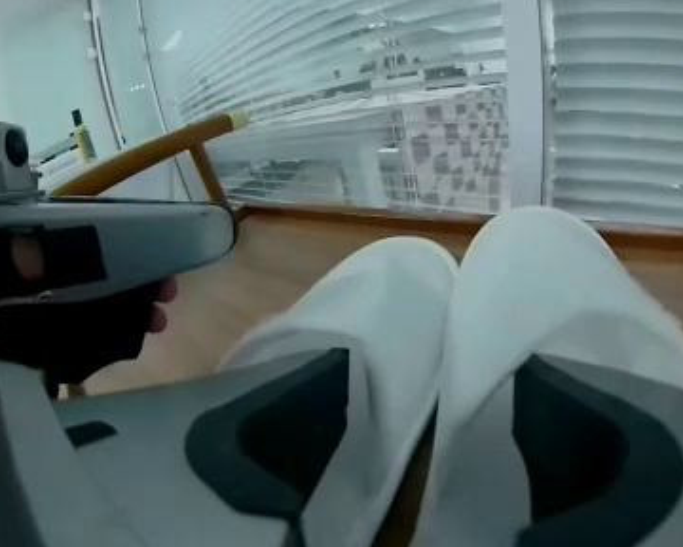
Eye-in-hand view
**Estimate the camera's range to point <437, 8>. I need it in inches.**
7.9 inches

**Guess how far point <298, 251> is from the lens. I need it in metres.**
0.273 metres

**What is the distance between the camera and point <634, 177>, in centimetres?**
16.2 centimetres

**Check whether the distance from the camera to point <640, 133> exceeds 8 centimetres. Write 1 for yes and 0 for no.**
1

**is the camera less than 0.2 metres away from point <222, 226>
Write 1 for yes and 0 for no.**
1

